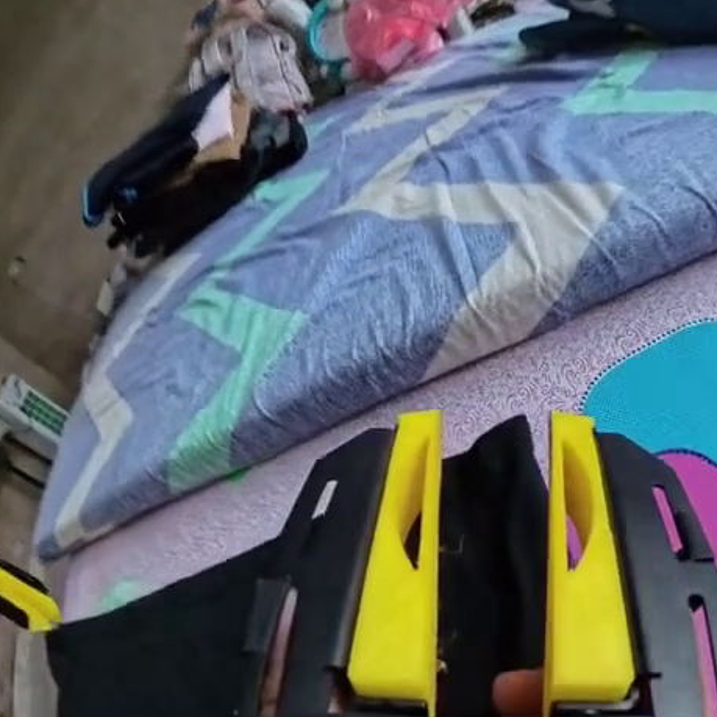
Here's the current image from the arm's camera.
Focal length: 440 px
**Camera-to-spot at pixel [539, 410] range in cm?**
25.7

**Give the 3D distance separating the spot at pixel [213, 420] and the spot at pixel [539, 410]. [cm]**
26.5

**please estimate depth for the spot at pixel [639, 560]
[cm]**
6.0

**For my depth test, please say which of the spot at pixel [274, 60] and the spot at pixel [674, 613] is the farther object.**
spot at pixel [274, 60]

**Can you tell how far the spot at pixel [213, 420] is from the camera in cm?**
37.3

